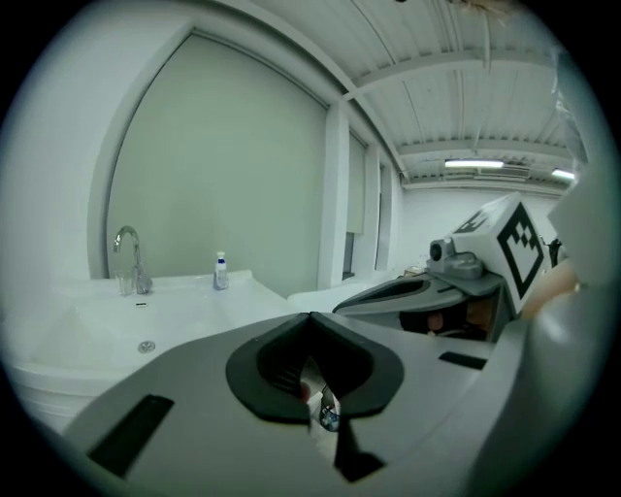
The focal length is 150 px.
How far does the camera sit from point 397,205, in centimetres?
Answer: 275.9 centimetres.
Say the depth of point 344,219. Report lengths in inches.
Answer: 55.2 inches.
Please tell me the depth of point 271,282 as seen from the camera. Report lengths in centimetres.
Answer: 104.7 centimetres.
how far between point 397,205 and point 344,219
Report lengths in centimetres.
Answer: 210.9 centimetres.
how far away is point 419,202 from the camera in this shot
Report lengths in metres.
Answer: 3.015 metres.
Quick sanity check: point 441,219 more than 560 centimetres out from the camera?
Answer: No.
